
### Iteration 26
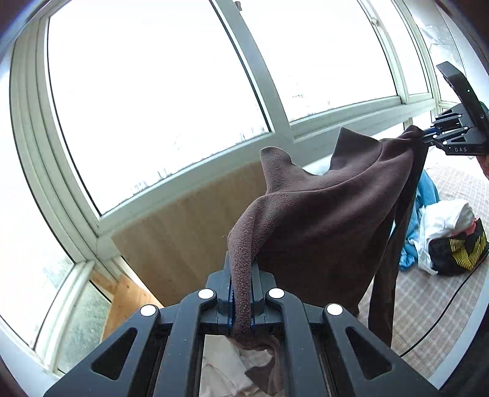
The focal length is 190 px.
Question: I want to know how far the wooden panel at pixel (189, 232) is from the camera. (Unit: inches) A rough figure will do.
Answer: About 19in from the camera.


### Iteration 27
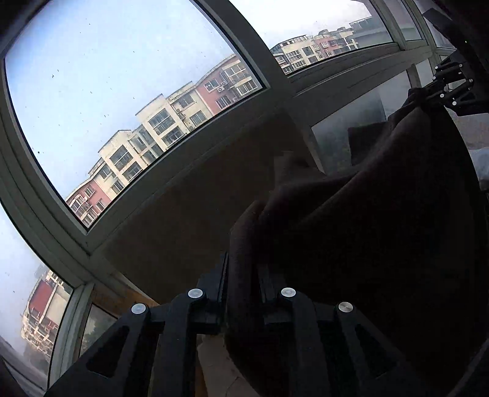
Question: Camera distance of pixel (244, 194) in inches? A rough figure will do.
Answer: Around 15in.

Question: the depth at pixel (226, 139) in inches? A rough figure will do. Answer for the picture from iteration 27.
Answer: Around 13in.

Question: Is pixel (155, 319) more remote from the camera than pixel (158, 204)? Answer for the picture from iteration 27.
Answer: nope

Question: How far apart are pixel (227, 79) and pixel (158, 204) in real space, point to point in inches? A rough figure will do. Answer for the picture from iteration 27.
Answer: Roughly 11in.

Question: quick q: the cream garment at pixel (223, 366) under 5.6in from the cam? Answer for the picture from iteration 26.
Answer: nope

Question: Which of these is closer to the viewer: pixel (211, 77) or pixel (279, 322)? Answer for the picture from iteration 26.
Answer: Should be pixel (279, 322).

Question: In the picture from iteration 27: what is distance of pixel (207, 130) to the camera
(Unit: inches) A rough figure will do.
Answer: Looks like 12in.

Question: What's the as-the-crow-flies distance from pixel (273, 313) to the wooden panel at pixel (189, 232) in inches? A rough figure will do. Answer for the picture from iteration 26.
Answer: Roughly 17in in a straight line.

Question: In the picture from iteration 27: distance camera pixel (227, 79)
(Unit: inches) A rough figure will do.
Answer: Roughly 12in.

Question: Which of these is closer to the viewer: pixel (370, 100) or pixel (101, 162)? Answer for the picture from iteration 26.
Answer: I'd say pixel (101, 162).

